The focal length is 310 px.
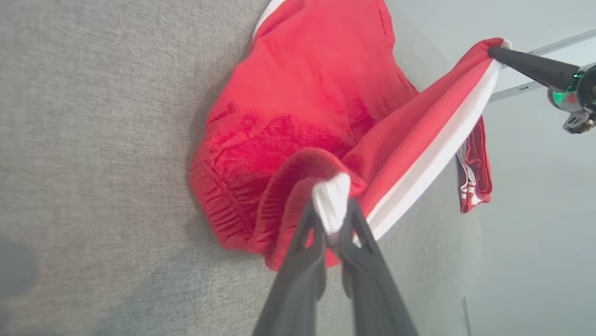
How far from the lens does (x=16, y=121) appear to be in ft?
0.398

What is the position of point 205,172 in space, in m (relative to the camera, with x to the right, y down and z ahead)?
(-0.047, 0.003, 0.165)

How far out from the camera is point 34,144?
4.86 inches

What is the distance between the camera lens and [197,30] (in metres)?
0.189

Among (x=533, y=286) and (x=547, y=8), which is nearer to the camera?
(x=547, y=8)

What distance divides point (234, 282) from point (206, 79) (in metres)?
0.116

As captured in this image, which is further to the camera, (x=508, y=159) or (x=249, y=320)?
(x=508, y=159)

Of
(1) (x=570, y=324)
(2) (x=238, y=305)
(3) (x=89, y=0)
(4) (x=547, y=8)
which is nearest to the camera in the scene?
(3) (x=89, y=0)

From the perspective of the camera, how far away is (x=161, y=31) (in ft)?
0.566

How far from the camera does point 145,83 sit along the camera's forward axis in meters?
0.159

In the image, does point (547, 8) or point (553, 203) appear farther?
point (553, 203)

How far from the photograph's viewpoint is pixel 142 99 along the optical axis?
0.156 m

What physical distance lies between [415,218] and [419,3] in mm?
687

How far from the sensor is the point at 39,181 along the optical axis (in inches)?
4.81

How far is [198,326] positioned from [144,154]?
8.9cm

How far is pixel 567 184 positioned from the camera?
0.837 m

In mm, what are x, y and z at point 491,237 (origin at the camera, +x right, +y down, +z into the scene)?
(666, 239, 974)

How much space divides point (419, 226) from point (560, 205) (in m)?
0.808

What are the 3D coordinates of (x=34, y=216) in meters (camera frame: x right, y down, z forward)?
(-0.095, 0.018, 0.119)

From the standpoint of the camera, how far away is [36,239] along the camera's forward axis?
0.388 ft

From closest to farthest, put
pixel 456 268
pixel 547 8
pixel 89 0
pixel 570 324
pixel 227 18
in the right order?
pixel 89 0, pixel 227 18, pixel 456 268, pixel 547 8, pixel 570 324

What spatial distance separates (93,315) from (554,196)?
3.782 feet

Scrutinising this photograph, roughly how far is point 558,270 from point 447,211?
0.735 m
